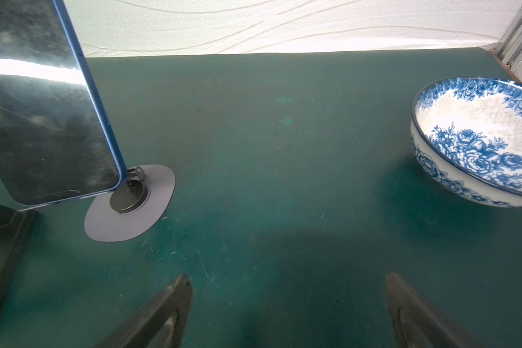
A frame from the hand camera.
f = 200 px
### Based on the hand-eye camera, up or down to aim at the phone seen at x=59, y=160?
up

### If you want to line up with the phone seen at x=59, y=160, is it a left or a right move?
left

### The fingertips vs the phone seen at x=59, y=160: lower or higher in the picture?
lower

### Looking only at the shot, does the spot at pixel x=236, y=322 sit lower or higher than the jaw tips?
lower

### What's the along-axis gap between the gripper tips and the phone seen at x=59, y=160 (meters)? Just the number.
0.070

